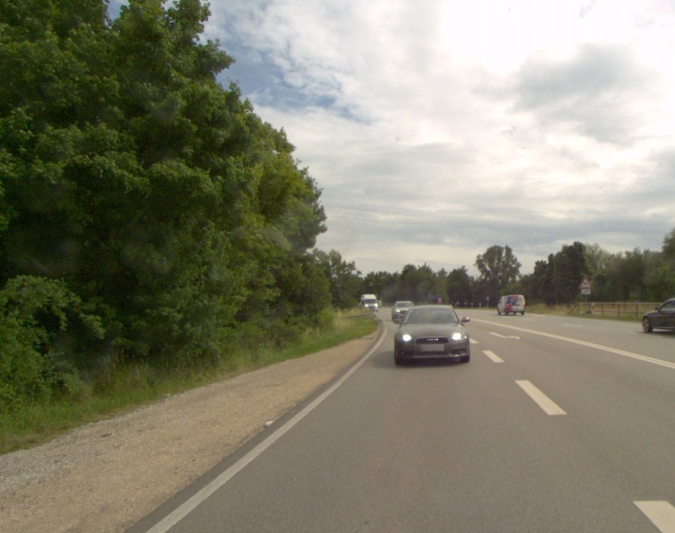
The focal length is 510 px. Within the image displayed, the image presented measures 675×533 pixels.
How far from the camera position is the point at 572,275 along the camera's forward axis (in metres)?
57.3

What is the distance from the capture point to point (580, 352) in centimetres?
1397

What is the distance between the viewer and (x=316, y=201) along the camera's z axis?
26577mm

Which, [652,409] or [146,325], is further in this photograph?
[146,325]

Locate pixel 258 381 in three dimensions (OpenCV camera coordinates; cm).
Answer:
(-179, 287, 1318)

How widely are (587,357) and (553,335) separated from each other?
8.66 m

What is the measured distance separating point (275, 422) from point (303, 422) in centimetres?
68

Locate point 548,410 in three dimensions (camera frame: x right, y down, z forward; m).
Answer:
(3.14, 2.13, 7.02)

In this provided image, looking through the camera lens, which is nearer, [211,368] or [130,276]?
[130,276]

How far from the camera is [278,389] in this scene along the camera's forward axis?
11.2 m

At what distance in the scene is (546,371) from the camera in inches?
420

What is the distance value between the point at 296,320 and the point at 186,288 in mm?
6253

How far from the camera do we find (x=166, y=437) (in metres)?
7.69

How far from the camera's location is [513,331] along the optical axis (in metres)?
24.0

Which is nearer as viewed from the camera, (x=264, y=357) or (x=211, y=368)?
(x=211, y=368)

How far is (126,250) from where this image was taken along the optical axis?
14.1m

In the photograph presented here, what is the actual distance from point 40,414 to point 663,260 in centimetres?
5532

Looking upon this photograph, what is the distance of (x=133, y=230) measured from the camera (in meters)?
13.5

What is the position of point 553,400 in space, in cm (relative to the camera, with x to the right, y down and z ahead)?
(346, 214, 758)

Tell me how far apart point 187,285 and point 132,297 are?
1294 mm

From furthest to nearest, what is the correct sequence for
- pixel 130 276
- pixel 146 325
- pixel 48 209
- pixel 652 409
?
pixel 130 276 > pixel 146 325 > pixel 48 209 > pixel 652 409

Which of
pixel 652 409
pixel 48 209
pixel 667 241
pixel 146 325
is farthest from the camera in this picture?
pixel 667 241

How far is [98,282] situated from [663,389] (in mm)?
13729
